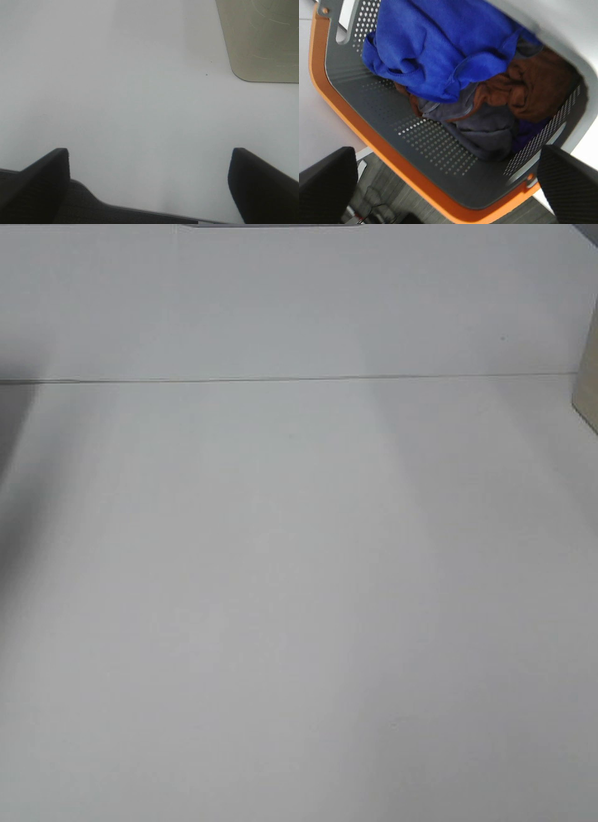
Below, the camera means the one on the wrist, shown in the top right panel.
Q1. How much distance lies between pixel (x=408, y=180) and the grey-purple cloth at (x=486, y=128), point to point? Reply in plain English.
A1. My estimate is 162 mm.

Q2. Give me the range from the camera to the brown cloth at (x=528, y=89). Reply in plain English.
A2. Estimated at 384 mm.

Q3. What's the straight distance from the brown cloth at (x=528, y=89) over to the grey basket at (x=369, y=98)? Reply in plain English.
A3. It comes to 280 mm.

